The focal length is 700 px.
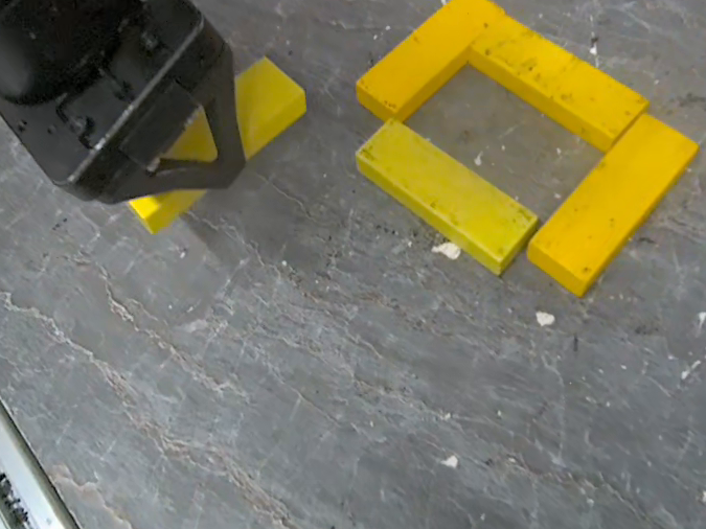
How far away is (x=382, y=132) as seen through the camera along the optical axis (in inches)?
13.80

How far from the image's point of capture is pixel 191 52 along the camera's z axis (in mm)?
215

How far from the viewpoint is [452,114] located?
14.53 inches

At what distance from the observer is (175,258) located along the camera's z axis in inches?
13.68

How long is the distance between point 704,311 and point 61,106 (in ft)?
0.87

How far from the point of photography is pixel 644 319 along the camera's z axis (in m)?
0.31

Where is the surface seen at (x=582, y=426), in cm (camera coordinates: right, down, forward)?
(9.1, 5.9, 29.2)

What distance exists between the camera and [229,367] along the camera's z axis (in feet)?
1.05

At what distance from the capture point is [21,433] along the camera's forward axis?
0.32m

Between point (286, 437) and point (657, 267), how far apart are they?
177 mm

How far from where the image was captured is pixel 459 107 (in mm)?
370

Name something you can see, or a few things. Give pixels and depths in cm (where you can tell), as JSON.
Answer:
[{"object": "held block", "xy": [270, 97]}, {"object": "square", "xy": [560, 87], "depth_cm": 35.1}]

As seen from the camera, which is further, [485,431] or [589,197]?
[589,197]

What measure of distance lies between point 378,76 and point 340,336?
0.13 m

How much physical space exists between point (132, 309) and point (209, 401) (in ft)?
0.20

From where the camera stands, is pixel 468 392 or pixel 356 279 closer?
pixel 468 392

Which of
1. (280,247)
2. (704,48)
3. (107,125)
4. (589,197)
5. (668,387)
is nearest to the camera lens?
(107,125)

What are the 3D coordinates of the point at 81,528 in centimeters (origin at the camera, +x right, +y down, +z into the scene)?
(-11.1, 9.8, 29.5)
